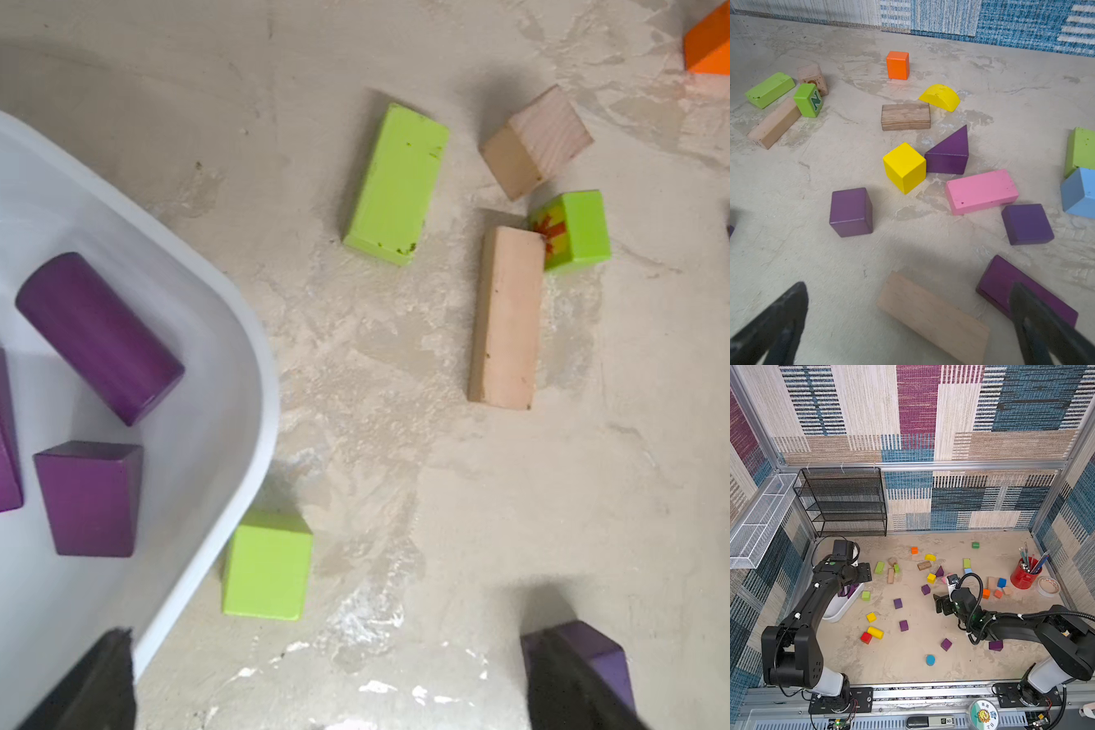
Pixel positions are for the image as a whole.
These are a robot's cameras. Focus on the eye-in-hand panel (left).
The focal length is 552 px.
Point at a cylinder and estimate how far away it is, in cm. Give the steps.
Location: (97, 335)
Endpoints: (37, 268), (160, 399)
Apparent size = √((160 - 37)² + (399 - 268)²) = 180 px
Actual size ≈ 6.1 cm
Depth = focal length × actual size / apparent size = 552 × 6.1 / 180 = 18.7 cm
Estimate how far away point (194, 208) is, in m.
0.24
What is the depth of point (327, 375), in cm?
24.0
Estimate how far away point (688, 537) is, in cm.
26.4
